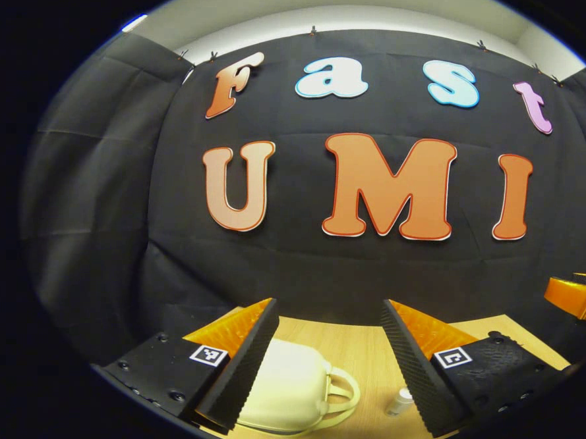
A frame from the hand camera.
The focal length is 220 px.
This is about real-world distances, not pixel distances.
**Question:** Judging from the image, how far is the point at x=158, y=174 from the point at x=418, y=169? A rough figure will do.
**Answer:** 39 inches

**Question:** Estimate depth: the point at x=291, y=222. A rough figure will do.
**Answer:** 26 inches

**Question:** As seen in the photo, which lies farther from the camera: the point at x=418, y=169 or the point at x=285, y=264?
**Answer:** the point at x=285, y=264

**Question:** camera to the point at x=200, y=145 distance pls
A rough figure will do.
**Answer:** 29 inches

**Question:** Is the point at x=463, y=244 less than 10 inches out from the lens? Yes or no?
**Answer:** no

**Question:** Is the point at x=158, y=174 farther from the camera than the point at x=397, y=149? Yes or no?
**Answer:** yes

